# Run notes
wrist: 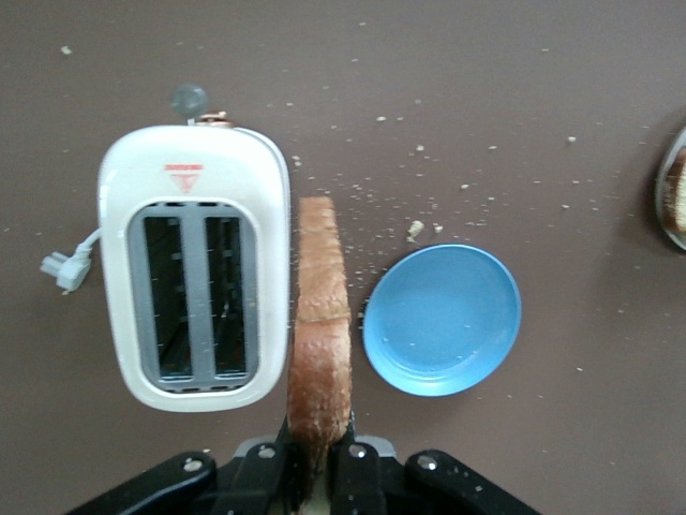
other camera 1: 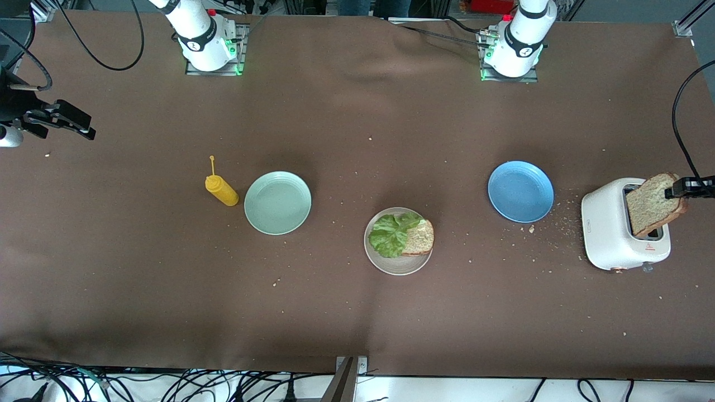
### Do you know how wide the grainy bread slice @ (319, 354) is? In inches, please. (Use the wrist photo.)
0.6 inches

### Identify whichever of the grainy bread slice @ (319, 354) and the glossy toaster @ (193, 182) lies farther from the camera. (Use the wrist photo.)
the glossy toaster

